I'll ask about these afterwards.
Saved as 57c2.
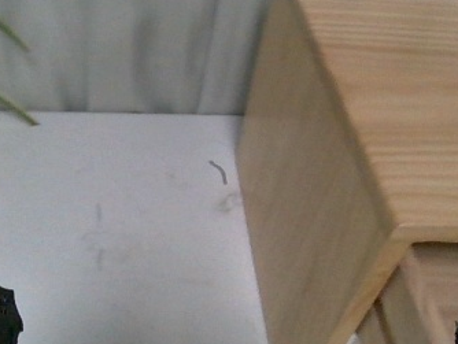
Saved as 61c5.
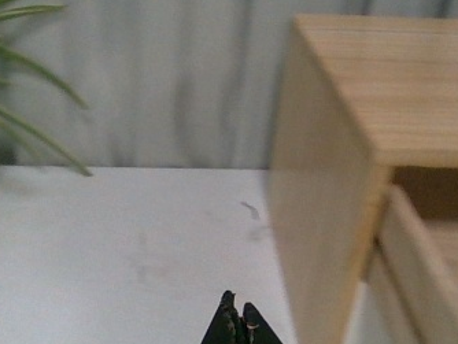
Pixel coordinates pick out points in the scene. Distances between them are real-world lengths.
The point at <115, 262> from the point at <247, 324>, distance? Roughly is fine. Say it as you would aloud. forty-four centimetres
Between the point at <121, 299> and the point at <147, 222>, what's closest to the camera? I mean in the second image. the point at <121, 299>
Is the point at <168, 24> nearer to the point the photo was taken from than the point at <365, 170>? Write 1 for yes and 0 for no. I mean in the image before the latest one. 0
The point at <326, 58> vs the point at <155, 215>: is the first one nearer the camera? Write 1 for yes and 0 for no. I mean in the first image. 1
